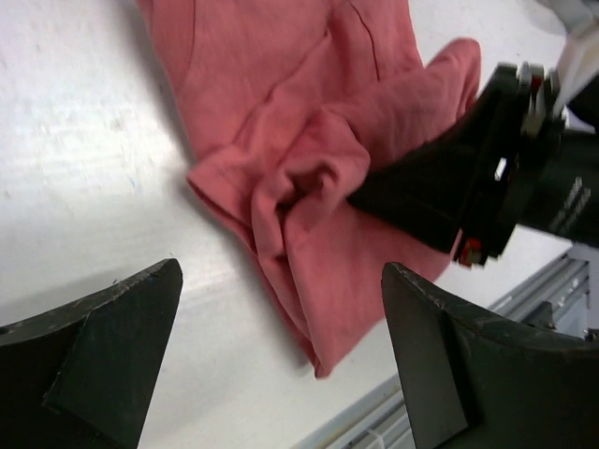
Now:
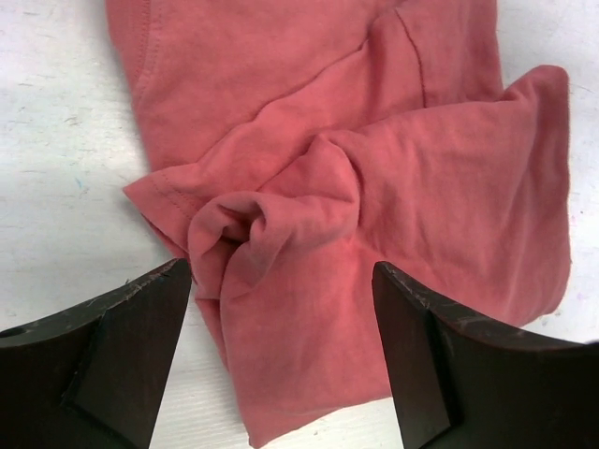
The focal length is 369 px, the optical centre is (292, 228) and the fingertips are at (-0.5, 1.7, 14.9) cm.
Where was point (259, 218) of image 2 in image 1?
[323, 173]
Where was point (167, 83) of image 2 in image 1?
[208, 76]
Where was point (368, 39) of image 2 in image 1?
[329, 28]
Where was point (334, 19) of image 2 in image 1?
[308, 12]
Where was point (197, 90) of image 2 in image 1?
[228, 80]
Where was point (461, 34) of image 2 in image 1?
[390, 17]
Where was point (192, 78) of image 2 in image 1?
[224, 70]
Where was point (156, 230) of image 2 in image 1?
[215, 208]
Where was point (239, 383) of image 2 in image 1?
[312, 317]
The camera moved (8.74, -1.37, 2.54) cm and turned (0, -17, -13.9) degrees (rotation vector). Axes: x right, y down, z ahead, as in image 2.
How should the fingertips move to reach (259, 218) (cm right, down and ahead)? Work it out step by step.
Match in image 1: (323, 173)
Lens distortion: small
With the camera's turn undone = (323, 173) rotated by (0, 17, 13.9) degrees = (452, 192)
Parallax in x = 452 - 259 = 193 px
Pixels from centre = 452 - 292 = 160 px
Depth = (focal length · move right - pixels from centre · move ahead) / parallax = (369 · 8.74 - 160 · 2.54) / 193 = (3225.06 - 406.4) / 193 = 2818.66 / 193 = 14.6 cm
Right of the camera = (x - centre x) · depth / focal length = (259 - 292) · 14.6 / 369 = -1.3 cm
Down from the camera = (y - centre y) · depth / focal length = (218 - 228) · 14.6 / 369 = -0.4 cm
Offset = (right, down, depth) - fingertips = (-1.3, -0.4, 14.6) - (-0.5, 1.7, 14.9) = (-0.8, -2.1, -0.3) cm
Would the fingertips close on that exact spot? maybe
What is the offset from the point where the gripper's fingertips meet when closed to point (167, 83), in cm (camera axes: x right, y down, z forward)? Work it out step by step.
Match in image 1: (208, 76)
Lens distortion: small
With the camera's turn undone = (208, 76) rotated by (0, 17, 13.9) degrees = (356, 75)
Parallax in x = 356 - 167 = 189 px
Pixels from centre = 356 - 292 = 64 px
Depth = (focal length · move right - pixels from centre · move ahead) / parallax = (369 · 8.74 - 64 · 2.54) / 189 = (3225.06 - 162.56) / 189 = 3062.5 / 189 = 16.2 cm
Right of the camera = (x - centre x) · depth / focal length = (167 - 292) · 16.2 / 369 = -5.5 cm
Down from the camera = (y - centre y) · depth / focal length = (83 - 228) · 16.2 / 369 = -6.4 cm
Offset = (right, down, depth) - fingertips = (-5.5, -6.4, 16.2) - (-0.5, 1.7, 14.9) = (-5.0, -8.1, 1.3) cm
Would the fingertips close on that exact spot? no
